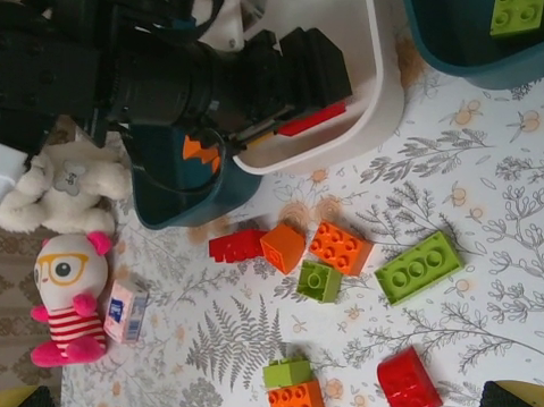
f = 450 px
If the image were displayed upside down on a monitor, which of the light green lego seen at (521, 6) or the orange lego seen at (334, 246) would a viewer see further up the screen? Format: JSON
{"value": "the orange lego"}
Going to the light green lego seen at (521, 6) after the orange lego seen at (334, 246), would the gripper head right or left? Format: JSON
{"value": "right"}
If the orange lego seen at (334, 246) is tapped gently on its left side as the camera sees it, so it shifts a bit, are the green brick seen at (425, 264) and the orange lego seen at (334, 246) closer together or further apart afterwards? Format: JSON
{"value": "closer together"}
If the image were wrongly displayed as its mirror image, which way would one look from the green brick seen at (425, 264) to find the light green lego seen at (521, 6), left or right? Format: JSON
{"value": "left"}
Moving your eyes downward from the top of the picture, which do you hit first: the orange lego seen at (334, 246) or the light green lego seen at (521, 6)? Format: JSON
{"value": "the light green lego"}
